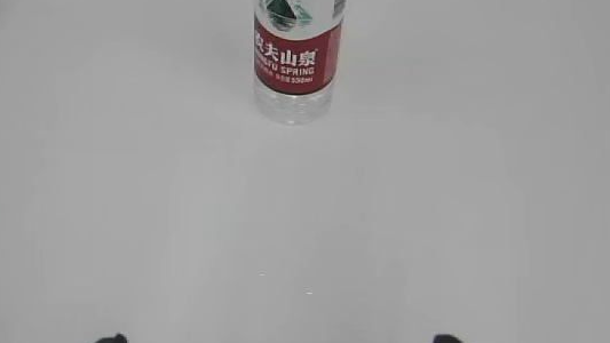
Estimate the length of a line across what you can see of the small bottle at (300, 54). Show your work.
Actual size ≈ 5.7 cm
Opposite edges: (255, 54), (338, 54)
Size in pixels = 338 - 255 = 83 px
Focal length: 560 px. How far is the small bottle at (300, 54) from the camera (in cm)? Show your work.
Depth = focal length × actual size / size in pixels = 560 × 5.7 / 83 = 38.5 cm
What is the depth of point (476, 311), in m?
0.357
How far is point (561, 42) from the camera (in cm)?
50.2
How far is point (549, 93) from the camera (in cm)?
46.8
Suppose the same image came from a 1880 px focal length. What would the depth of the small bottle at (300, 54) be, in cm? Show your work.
Depth = focal length × actual size / size in pixels = 1880 × 5.7 / 83 = 129.1 cm
